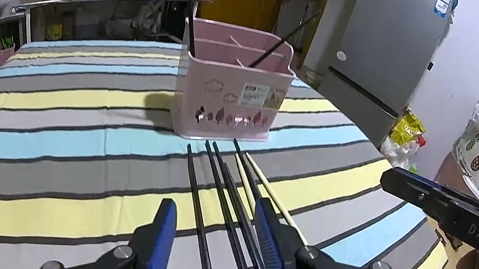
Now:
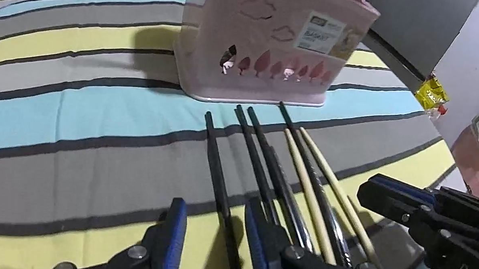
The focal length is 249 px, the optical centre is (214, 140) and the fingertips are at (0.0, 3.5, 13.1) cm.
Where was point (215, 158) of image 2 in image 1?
[192, 168]
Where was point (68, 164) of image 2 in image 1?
[113, 166]
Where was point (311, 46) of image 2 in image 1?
[249, 102]
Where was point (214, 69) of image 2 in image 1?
[193, 120]
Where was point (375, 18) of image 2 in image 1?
[291, 79]
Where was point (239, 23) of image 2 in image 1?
[204, 94]
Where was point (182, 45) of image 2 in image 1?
[174, 105]
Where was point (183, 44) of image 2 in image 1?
[175, 104]
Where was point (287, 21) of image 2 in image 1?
[231, 90]
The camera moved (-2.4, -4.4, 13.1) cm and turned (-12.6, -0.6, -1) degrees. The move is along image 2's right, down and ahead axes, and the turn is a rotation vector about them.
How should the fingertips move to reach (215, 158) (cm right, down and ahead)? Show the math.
Match in image 1: (192, 168)
Lens distortion: small
Corrected for the turn = (192, 168) rotated by (12.6, 0.6, 1) degrees = (195, 113)
Disparity in y = 113 - 158 = -45 px
Pixels from centre = 113 - 140 = -27 px
Depth = (focal length * move down - pixels from centre * move ahead) / disparity = (249 * (-4.4) - (-27) * 13.1) / (-45) = (-1095.6 - (-353.7)) / (-45) = -741.9 / (-45) = 16.5 cm
Right of the camera = (x - centre x) * depth / focal length = (215 - 214) * 16.5 / 249 = 0.1 cm
Down from the camera = (y - centre y) * depth / focal length = (158 - 140) * 16.5 / 249 = 1.2 cm
Offset = (right, down, depth) - fingertips = (0.1, 1.2, 16.5) - (0.0, 3.5, 13.1) = (0.1, -2.3, 3.4) cm
Between the fingers? no
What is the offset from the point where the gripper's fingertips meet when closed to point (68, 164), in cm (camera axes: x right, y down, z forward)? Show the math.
Match in image 1: (113, 166)
Lens distortion: significant, but it mostly cancels in the depth
Corrected for the turn = (113, 166) rotated by (12.6, 0.6, 1) degrees = (116, 109)
Disparity in y = 109 - 164 = -55 px
Pixels from centre = 109 - 140 = -31 px
Depth = (focal length * move down - pixels from centre * move ahead) / disparity = (249 * (-4.4) - (-31) * 13.1) / (-55) = (-1095.6 - (-406.1)) / (-55) = -689.5 / (-55) = 12.5 cm
Right of the camera ≈ -8.4 cm
Down from the camera ≈ 1.4 cm
Offset = (right, down, depth) - fingertips = (-8.4, 1.4, 12.5) - (0.0, 3.5, 13.1) = (-8.4, -2.1, -0.6) cm
Between the fingers? no
